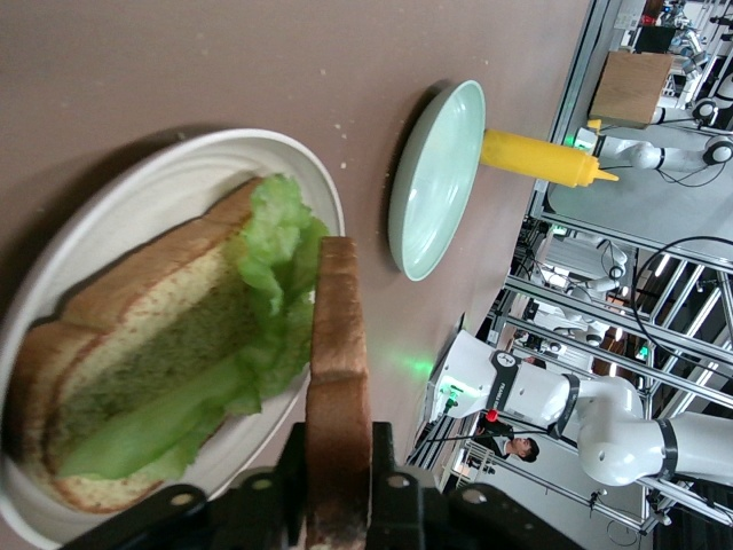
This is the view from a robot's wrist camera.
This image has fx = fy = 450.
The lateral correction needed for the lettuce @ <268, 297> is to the left.
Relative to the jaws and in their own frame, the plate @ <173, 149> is two inches left, four inches up and zero inches forward.
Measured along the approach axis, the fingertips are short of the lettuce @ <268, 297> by two inches.
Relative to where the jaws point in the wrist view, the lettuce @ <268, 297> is two inches up.
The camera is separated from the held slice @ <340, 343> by six inches.
